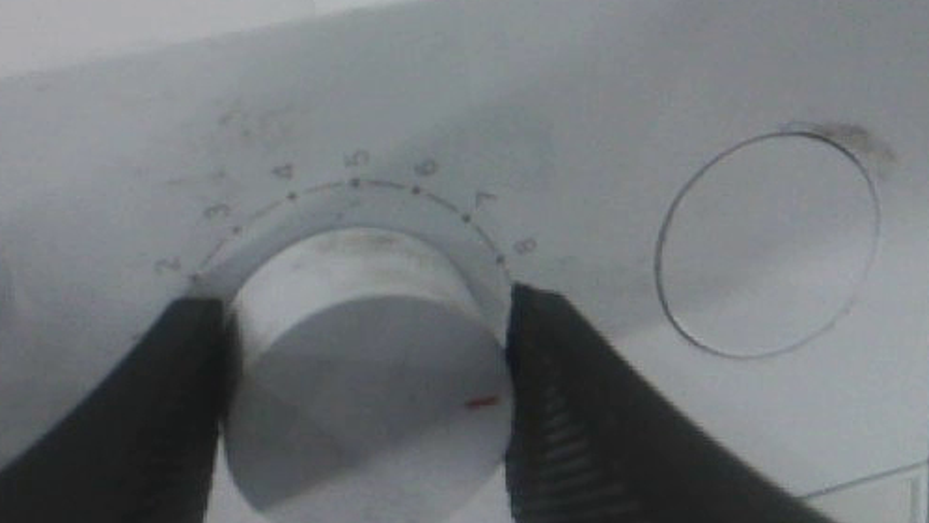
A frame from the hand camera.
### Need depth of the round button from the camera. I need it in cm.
13.8

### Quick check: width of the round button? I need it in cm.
3.6

